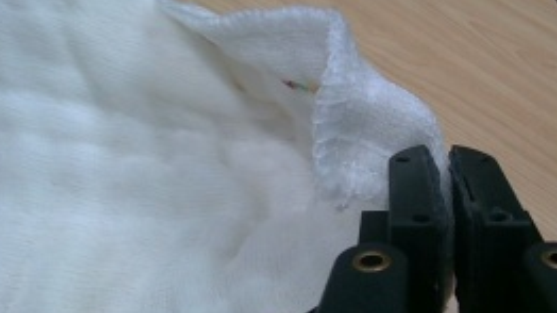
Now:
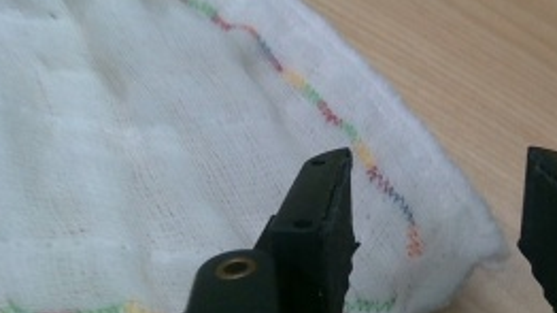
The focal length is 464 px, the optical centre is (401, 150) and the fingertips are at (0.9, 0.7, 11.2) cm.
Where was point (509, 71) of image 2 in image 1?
[541, 191]
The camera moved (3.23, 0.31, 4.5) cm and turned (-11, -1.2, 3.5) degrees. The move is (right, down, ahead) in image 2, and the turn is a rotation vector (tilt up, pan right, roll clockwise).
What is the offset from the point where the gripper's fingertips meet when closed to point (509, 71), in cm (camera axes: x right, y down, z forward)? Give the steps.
Match in image 1: (541, 191)
Lens distortion: small
Without the rotation = (541, 191) rotated by (11, 1.2, -3.5) degrees = (552, 93)
Parallax in x = 552 - 509 = 43 px
Pixels from centre = 552 - 401 = 151 px
Depth = (focal length * move right - pixels from centre * move ahead) / parallax = (464 * 3.23 - 151 * 4.5) / 43 = (1498.72 - 679.5) / 43 = 819.22 / 43 = 19.1 cm
Right of the camera = (x - centre x) * depth / focal length = (509 - 401) * 19.1 / 464 = 4.4 cm
Down from the camera = (y - centre y) * depth / focal length = (71 - 150) * 19.1 / 464 = -3.3 cm
Offset = (right, down, depth) - fingertips = (4.4, -3.3, 19.1) - (0.9, 0.7, 11.2) = (3.5, -4.0, 7.9) cm
Between the fingers? no
